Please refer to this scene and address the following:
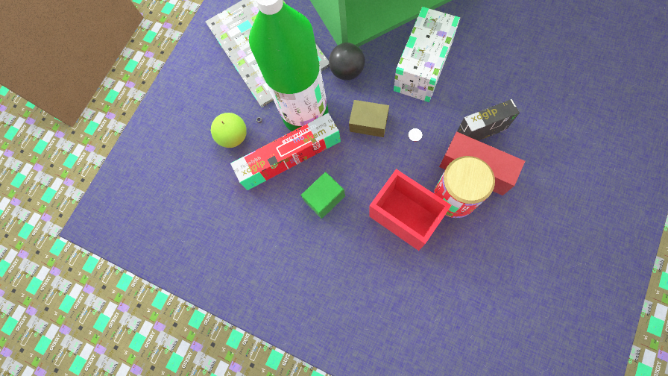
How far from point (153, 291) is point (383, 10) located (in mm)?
1311

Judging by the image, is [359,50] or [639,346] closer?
[359,50]

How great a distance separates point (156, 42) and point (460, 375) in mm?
1848

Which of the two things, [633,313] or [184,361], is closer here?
[633,313]

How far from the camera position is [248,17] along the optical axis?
843 millimetres

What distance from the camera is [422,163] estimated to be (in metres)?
0.741

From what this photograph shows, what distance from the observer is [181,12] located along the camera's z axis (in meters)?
1.916

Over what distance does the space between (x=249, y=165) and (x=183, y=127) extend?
0.185m

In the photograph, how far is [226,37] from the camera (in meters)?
0.834

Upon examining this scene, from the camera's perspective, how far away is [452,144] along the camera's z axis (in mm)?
683

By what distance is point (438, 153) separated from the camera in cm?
74.4

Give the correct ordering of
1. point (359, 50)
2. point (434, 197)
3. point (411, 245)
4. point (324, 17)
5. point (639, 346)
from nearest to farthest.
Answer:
point (434, 197) < point (411, 245) < point (359, 50) < point (324, 17) < point (639, 346)

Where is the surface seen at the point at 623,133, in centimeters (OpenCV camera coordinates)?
(50.5, -9.4, 72.8)

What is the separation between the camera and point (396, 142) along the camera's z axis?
2.478 feet

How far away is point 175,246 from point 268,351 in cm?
89.1

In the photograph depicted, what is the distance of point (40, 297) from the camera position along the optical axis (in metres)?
1.600

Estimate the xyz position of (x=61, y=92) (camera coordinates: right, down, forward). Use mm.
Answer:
(-1092, -384, 1672)
